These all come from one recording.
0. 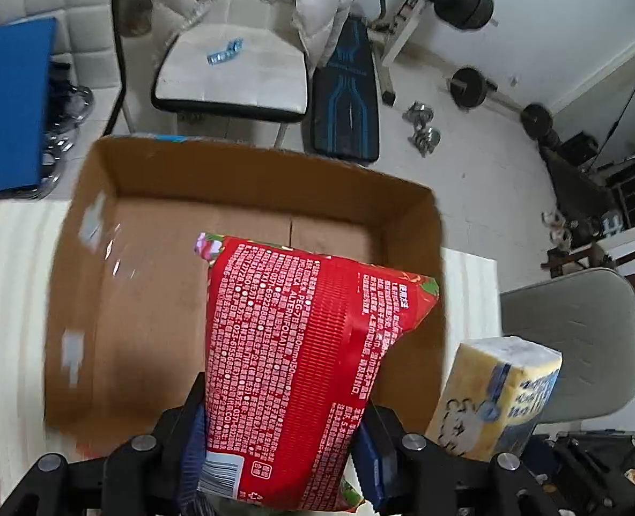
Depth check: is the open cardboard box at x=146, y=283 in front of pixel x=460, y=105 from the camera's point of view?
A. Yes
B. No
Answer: A. Yes
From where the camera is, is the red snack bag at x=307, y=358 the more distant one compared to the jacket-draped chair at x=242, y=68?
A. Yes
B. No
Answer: B. No
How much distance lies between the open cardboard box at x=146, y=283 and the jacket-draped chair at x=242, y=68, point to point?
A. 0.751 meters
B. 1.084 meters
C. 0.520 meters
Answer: A. 0.751 meters
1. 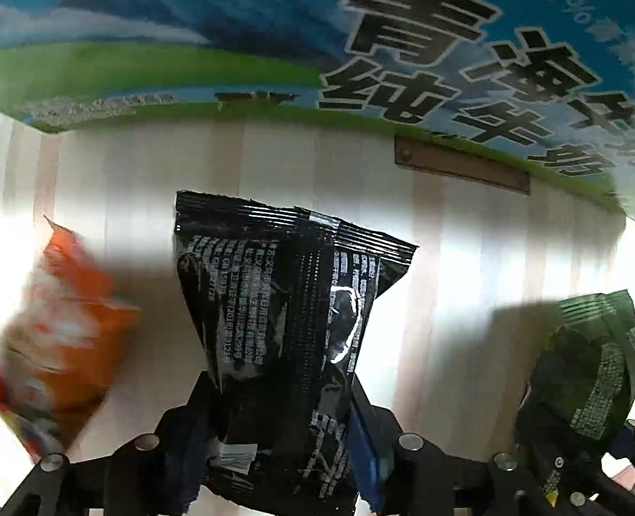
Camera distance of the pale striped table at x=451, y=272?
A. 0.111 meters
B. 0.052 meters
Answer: A. 0.111 meters
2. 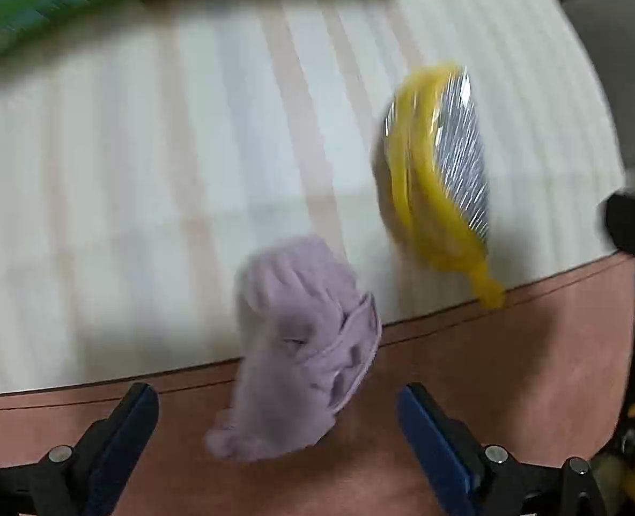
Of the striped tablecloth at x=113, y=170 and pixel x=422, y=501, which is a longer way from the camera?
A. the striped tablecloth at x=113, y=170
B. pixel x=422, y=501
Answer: B. pixel x=422, y=501
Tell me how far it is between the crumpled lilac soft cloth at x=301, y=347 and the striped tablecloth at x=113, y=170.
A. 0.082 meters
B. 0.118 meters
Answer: B. 0.118 meters
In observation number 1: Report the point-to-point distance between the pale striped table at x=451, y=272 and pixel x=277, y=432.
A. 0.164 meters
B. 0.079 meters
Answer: B. 0.079 meters
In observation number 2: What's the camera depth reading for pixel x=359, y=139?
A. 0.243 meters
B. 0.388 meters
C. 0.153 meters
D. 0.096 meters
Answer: C. 0.153 meters
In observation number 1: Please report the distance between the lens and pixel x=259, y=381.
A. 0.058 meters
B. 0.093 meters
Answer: B. 0.093 meters
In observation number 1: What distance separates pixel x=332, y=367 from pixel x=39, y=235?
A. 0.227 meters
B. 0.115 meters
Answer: B. 0.115 meters
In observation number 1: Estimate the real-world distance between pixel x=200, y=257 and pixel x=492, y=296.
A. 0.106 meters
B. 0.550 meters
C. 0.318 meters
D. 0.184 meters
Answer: A. 0.106 meters
